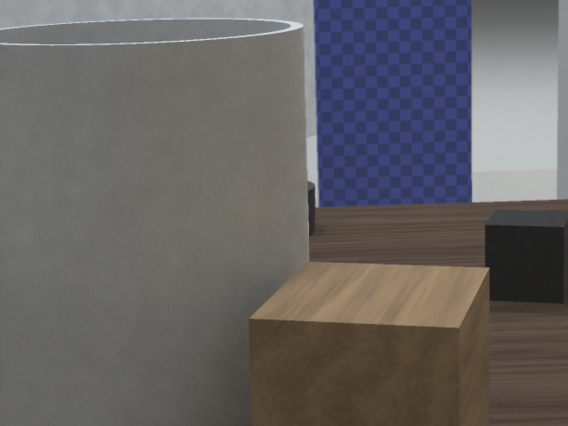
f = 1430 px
[request] Which is closer to the camera if you compare the block located at column 527, row 256 and the spot at pixel column 296, row 263?
[reply] The spot at pixel column 296, row 263
[request] Tell me the distance from the viewpoint to the spot at pixel column 76, row 193.
[reply] 12.7 inches
[request] how far is it the block located at column 527, row 256 to the spot at pixel column 76, row 193
[reply] 7.9 inches
[request] Of the spot at pixel column 217, row 171 and the spot at pixel column 567, row 273, which lies nearer to the camera?
[reply] The spot at pixel column 217, row 171
[request] How far is the spot at pixel column 412, row 161 to the spot at pixel column 275, row 27?
[reply] 113.8 inches
[request] Let me know the depth of the spot at pixel column 275, row 27.
[reply] 14.6 inches
